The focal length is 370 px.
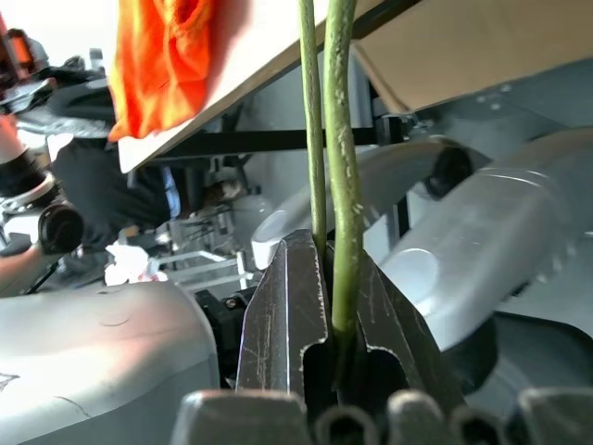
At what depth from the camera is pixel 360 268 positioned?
0.202ft

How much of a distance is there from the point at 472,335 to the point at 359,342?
0.24 meters

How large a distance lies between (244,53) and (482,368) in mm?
282

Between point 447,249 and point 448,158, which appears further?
point 448,158

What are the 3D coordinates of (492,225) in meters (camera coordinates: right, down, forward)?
(0.153, 0.004, 0.273)

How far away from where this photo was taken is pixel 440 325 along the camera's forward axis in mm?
250

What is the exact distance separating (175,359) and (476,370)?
220mm

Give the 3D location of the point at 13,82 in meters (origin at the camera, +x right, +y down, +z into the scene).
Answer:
(-0.252, -0.126, 0.330)

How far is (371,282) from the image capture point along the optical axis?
0.230 ft

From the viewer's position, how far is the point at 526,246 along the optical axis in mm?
268

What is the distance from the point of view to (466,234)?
0.908 feet

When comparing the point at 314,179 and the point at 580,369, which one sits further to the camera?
the point at 580,369

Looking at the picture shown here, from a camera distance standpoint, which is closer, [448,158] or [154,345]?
[154,345]

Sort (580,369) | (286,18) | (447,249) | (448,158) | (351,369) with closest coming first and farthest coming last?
(351,369)
(286,18)
(447,249)
(580,369)
(448,158)

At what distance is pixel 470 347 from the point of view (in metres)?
0.26

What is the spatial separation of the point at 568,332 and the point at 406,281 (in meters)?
0.31

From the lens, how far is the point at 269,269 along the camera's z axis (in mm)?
75

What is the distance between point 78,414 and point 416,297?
8.72 inches

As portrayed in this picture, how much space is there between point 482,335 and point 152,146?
16.29 inches

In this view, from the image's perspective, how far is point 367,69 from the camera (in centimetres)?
84.3

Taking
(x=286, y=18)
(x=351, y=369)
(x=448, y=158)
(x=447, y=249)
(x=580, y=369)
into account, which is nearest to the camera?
(x=351, y=369)

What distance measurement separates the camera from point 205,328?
0.856ft

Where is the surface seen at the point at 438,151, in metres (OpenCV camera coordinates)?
(0.238, -0.110, 0.579)
